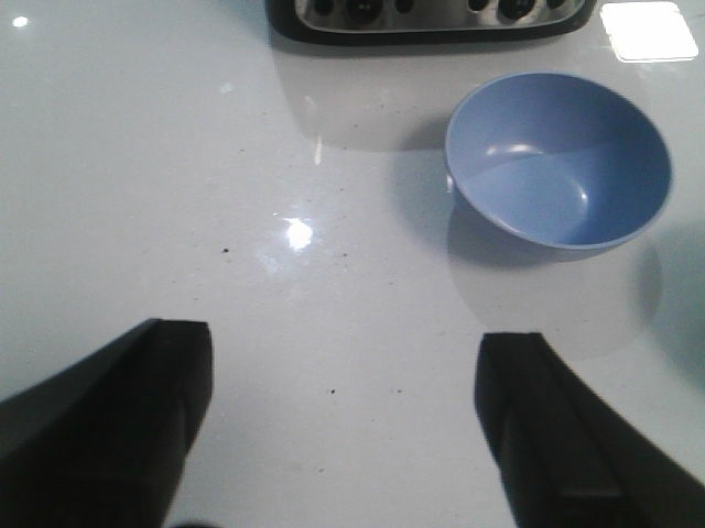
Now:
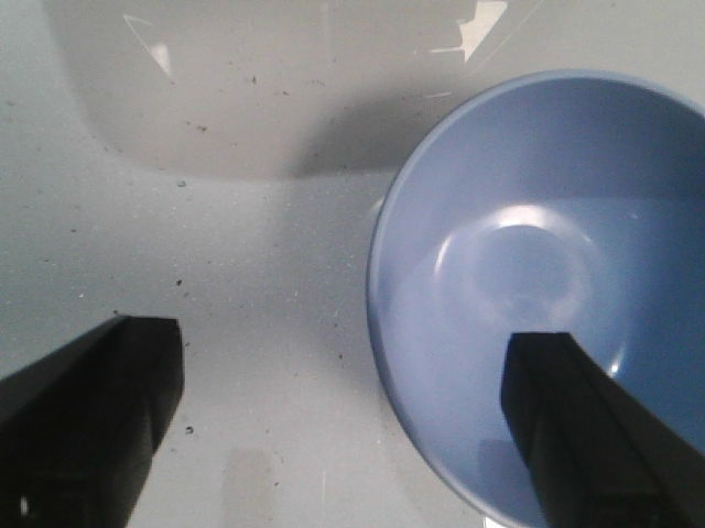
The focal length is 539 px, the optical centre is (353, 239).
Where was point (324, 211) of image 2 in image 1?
[416, 160]
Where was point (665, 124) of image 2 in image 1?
[590, 96]
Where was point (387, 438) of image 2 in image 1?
[455, 266]
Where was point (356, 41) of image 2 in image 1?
[432, 89]
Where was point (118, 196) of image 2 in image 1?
[310, 151]
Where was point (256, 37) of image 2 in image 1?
[380, 88]
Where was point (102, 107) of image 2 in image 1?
[304, 115]
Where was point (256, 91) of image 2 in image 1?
[380, 110]
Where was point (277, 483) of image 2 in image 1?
[392, 283]
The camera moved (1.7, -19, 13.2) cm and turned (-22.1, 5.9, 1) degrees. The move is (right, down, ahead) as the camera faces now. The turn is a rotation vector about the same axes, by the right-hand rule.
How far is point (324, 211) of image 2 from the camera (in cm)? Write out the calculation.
Match in image 1: (416, 160)
Lens distortion: small
Corrected for the turn = (416, 160) rotated by (22.1, -5.9, -1) degrees = (361, -77)
Disparity in y = -77 − 211 = -288 px
Pixels from centre = -77 − 239 = -316 px
Depth = (focal length × move down − pixels from centre × move ahead) ÷ disparity = (539 × (-19) − (-316) × 13.2) ÷ (-288) = (-10241 − (-4171.2)) ÷ (-288) = -6069.8 ÷ (-288) = 21.1 cm
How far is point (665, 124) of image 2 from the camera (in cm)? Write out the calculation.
Match in image 1: (590, 96)
Lens distortion: small
Corrected for the turn = (590, 96) rotated by (22.1, -5.9, -1) degrees = (562, -158)
Disparity in y = -158 − 124 = -282 px
Pixels from centre = -158 − 239 = -397 px
Depth = (focal length × move down − pixels from centre × move ahead) ÷ disparity = (539 × (-19) − (-397) × 13.2) ÷ (-282) = (-10241 − (-5240.4)) ÷ (-282) = -5000.6 ÷ (-282) = 17.7 cm
